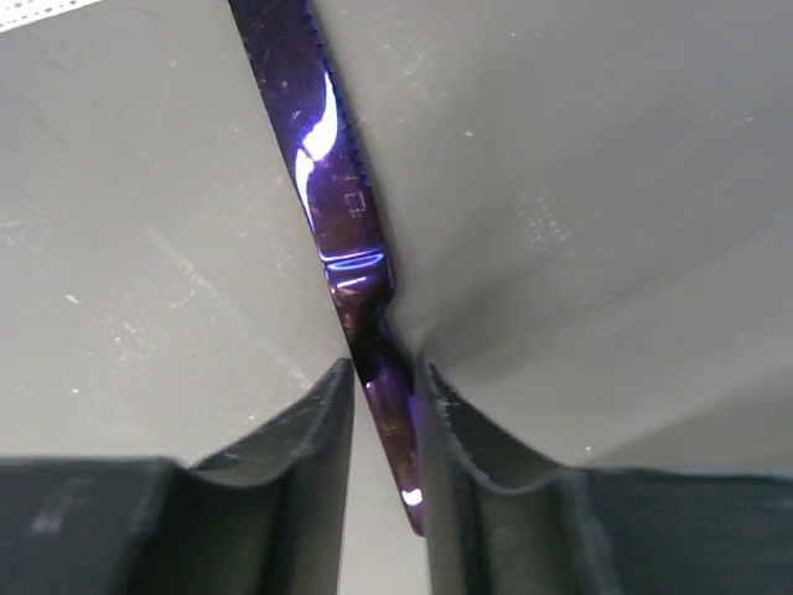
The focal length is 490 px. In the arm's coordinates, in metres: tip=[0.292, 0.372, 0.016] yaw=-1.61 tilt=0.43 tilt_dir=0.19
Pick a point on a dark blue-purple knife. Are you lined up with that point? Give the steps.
Dark blue-purple knife: at (293, 73)
Spot straight below the gripper: (384, 367)
Gap right in the image ≈ -0.020 m
Gap up in the image ≈ 0.081 m
Image right, in the arm's axes = (cos(yaw), sin(yaw)) = (cos(-1.61), sin(-1.61)) = (-0.039, -0.999)
Image up, in the arm's axes = (-sin(yaw), cos(yaw)) = (0.999, -0.039)
Move = gap right · image right + gap up · image up = -0.020 · (-0.039, -0.999) + 0.081 · (0.999, -0.039) = (0.082, 0.017) m
New position = tip + move = (0.292, 0.372) + (0.082, 0.017) = (0.374, 0.389) m
Length of the move = √(0.082² + 0.017²) = 0.084 m
Lined up (within 0.02 m)? 0.084 ≥ 0.02, so no
